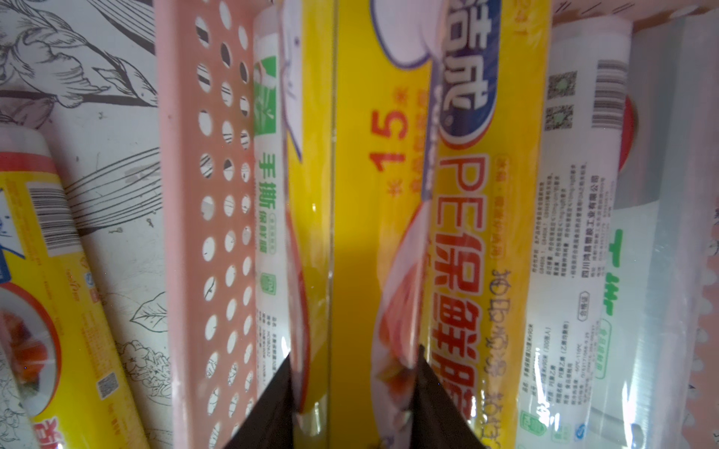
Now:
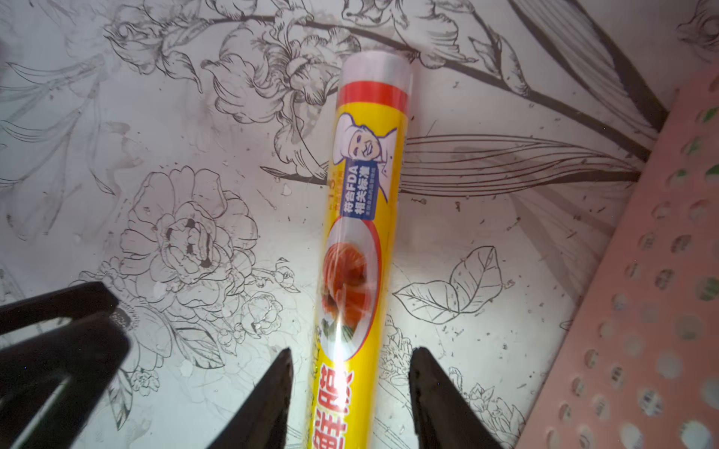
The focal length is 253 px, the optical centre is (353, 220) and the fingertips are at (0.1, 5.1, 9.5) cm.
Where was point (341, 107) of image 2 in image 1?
out of view
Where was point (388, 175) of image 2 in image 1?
[11, 234]
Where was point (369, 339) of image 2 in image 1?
[64, 382]
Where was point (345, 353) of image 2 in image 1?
[40, 404]
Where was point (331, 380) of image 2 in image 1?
[43, 432]
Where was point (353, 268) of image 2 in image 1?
[10, 330]
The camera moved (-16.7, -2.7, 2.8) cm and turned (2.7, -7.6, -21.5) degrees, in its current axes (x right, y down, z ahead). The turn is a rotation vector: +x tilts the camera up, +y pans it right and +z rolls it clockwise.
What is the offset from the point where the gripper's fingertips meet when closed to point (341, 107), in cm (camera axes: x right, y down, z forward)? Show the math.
Same point in image 1: out of view, so can't triangulate
Depth by eye ≈ 12.8 cm
Right of the camera ≈ -0.6 cm
Down from the camera ≈ -5.4 cm
From the fingertips = (right, down, depth) − fingertips = (-0.6, -5.4, 12.8) − (0.1, 5.1, 9.5) = (-0.7, -10.5, 3.3) cm
Between the fingers? no
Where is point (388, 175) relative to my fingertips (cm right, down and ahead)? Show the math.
Same point in image 1: (11, 234)
Lens distortion: small
Corrected for the turn = (11, 234) rotated by (-2.7, 7.6, 21.5) degrees = (106, 141)
Disparity in x = 106 − 388 = -282 px
Pixels from centre = 106 − 353 = -247 px
Depth = (focal length × move right − pixels from centre × move ahead) ÷ disparity = (253 × (-16.7) − (-247) × 2.8) ÷ (-282) = (-4225.1 − (-691.6)) ÷ (-282) = -3533.5 ÷ (-282) = 12.5 cm
Right of the camera ≈ 1.8 cm
Down from the camera ≈ -2.1 cm
From the fingertips = (right, down, depth) − fingertips = (1.8, -2.1, 12.5) − (0.1, 5.1, 9.5) = (1.7, -7.2, 3.0) cm
Between the fingers? no
